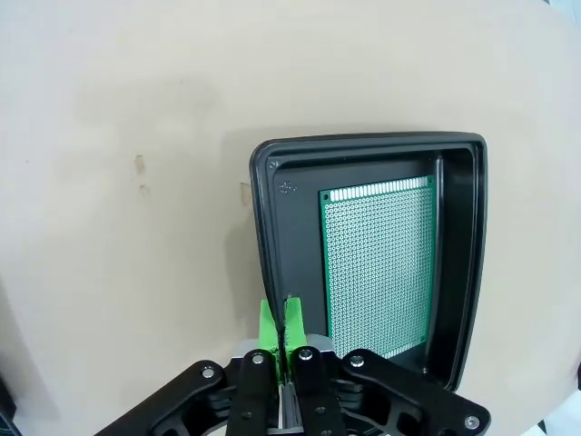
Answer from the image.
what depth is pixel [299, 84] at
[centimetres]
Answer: 16.7 cm
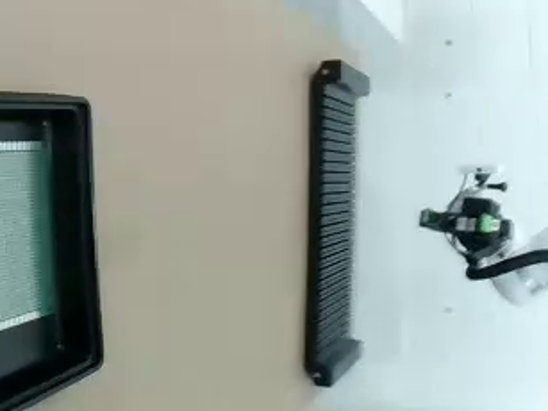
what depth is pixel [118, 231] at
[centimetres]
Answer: 50.5 cm
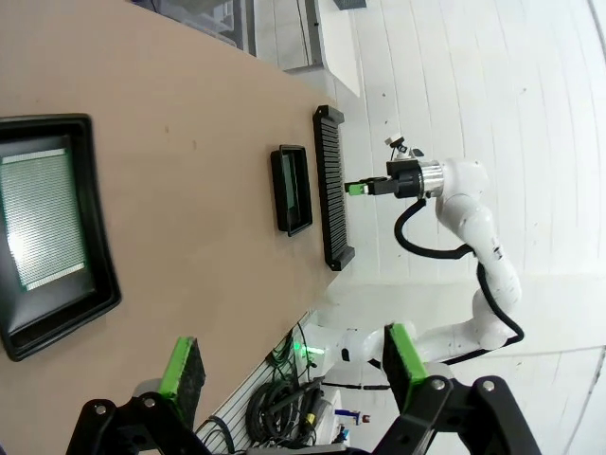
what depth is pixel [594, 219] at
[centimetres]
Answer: 158.2 cm
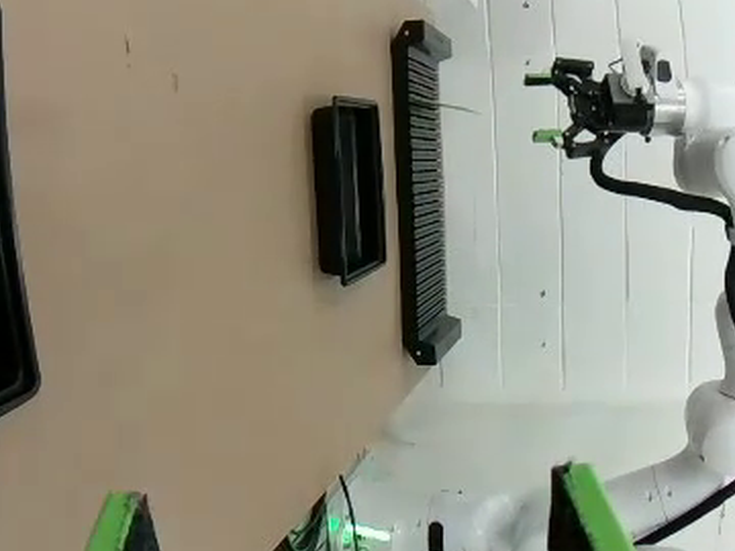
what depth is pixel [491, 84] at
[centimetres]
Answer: 212.6 cm
